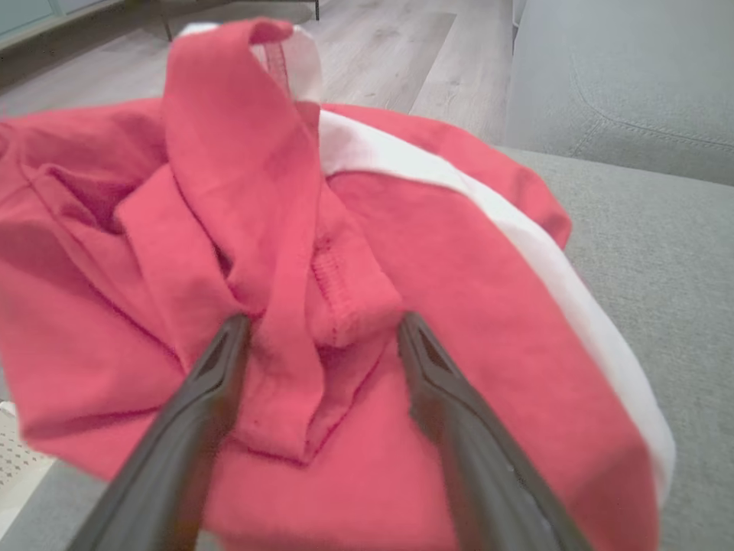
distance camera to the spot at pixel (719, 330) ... 185 millimeters.
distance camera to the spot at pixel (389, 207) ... 107 millimeters.
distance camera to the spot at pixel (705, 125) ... 426 millimeters.
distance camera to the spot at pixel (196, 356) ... 88 millimeters.
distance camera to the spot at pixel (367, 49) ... 1562 millimeters.
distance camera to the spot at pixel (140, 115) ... 105 millimeters.
